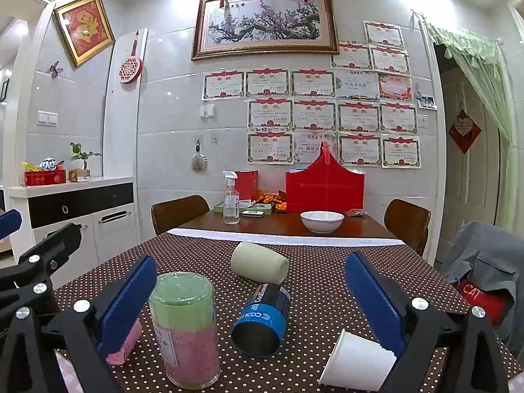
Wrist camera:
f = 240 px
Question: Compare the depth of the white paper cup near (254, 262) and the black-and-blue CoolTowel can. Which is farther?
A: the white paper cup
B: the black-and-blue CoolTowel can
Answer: A

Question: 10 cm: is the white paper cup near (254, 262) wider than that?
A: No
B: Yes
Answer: A

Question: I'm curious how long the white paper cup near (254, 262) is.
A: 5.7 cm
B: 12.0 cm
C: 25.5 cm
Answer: B

